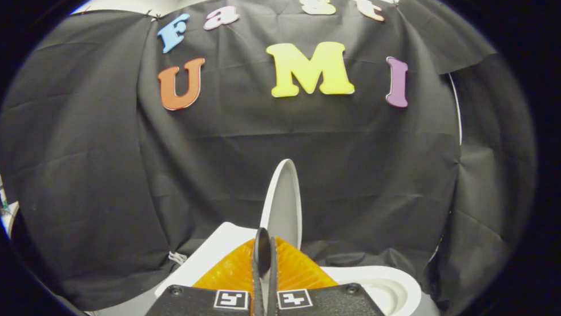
What's the distance from my viewpoint to the surface at (182, 127), in m?
Answer: 0.979
How far does the camera sit from the surface at (130, 129), in m?
Answer: 0.827
Is the surface at (201, 189) farther from the camera than the surface at (262, 78)? Answer yes or no.
Answer: yes
If you measured from the camera, would the surface at (226, 69) or the surface at (189, 163) be closer?
Answer: surface at (226, 69)
For this image, determine the depth of the surface at (227, 181). (in m)
Answer: 1.009
What is the distance between the surface at (201, 189) and the surface at (262, 78), measured point to point, in m?
Answer: 0.814
